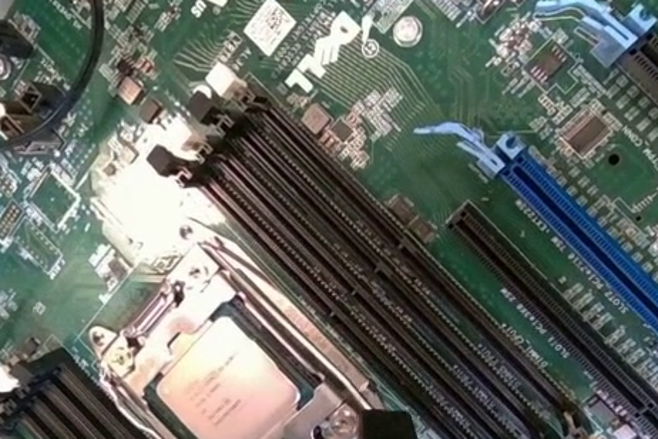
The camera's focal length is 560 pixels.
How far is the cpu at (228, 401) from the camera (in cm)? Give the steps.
True size ≈ 3.9 cm
Edge pixels: (182, 354), (263, 437)
Size in pixels = sqrt((263 - 182)^2 + (437 - 354)^2) = 116 px
Distance = focal length * true size / size in pixels = 560 * 3.9 / 116 = 18.8 cm
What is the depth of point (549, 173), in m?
0.16
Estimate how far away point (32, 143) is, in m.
0.18
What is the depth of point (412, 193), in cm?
16.7
